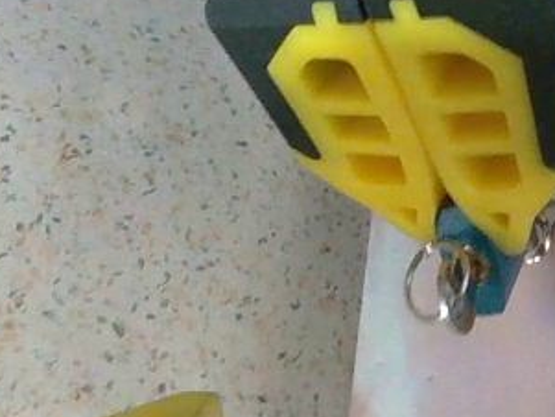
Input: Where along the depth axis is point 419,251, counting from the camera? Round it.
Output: About 18 centimeters
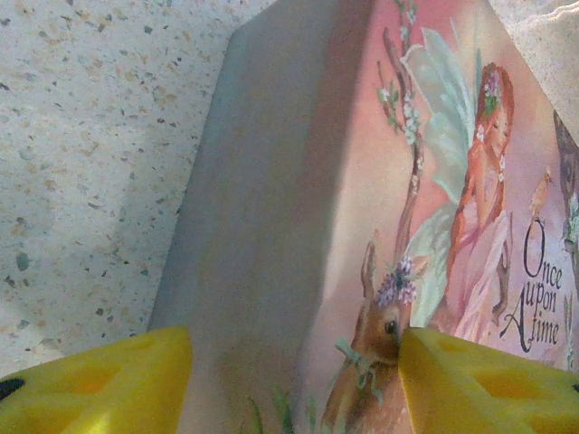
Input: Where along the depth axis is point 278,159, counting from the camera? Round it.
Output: About 10 centimeters
